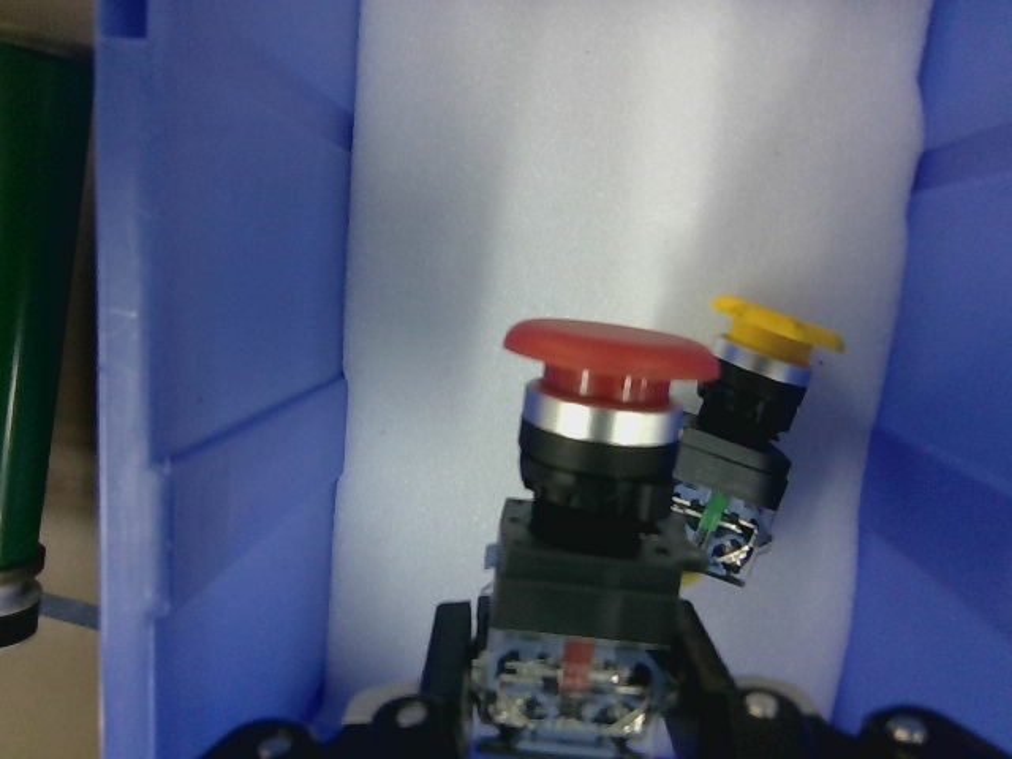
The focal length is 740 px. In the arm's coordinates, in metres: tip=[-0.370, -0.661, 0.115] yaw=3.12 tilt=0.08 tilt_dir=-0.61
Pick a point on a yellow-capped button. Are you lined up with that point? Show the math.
Yellow-capped button: pixel (764, 331)
Going straight down, the gripper lands at: (563, 644)
Offset right in the picture ~ 0.058 m
Offset up in the picture ~ 0.066 m
Picture right, in the arm's axes = (cos(yaw), sin(yaw)) = (cos(3.12), sin(3.12)) = (-1.000, 0.022)
Picture up, in the arm's axes = (-sin(yaw), cos(yaw)) = (-0.022, -1.000)
Move = offset right * picture right + offset up * picture up = 0.058 * (-1.000, 0.022) + 0.066 * (-0.022, -1.000) = (-0.059, -0.065) m
Goal = tip + move = (-0.370, -0.661) + (-0.059, -0.065) = (-0.429, -0.726) m
Distance to move = sqrt((-0.059)**2 + (-0.065)**2) = 0.088 m
Lined up (within 0.02 m)? 0.088 >= 0.02, so no
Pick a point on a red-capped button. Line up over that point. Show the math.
Red-capped button: pixel (598, 362)
Going straight down, the gripper lands at: (563, 644)
Offset right in the picture ~ 0.007 m
Offset up in the picture ~ 0.062 m
Picture right, in the arm's axes = (cos(yaw), sin(yaw)) = (cos(3.12), sin(3.12)) = (-1.000, 0.022)
Picture up, in the arm's axes = (-sin(yaw), cos(yaw)) = (-0.022, -1.000)
Move = offset right * picture right + offset up * picture up = 0.007 * (-1.000, 0.022) + 0.062 * (-0.022, -1.000) = (-0.008, -0.062) m
Goal = tip + move = (-0.370, -0.661) + (-0.008, -0.062) = (-0.378, -0.723) m
Distance to move = sqrt((-0.008)**2 + (-0.062)**2) = 0.063 m
Lined up before the move (within 0.02 m)? 0.063 >= 0.02, so no
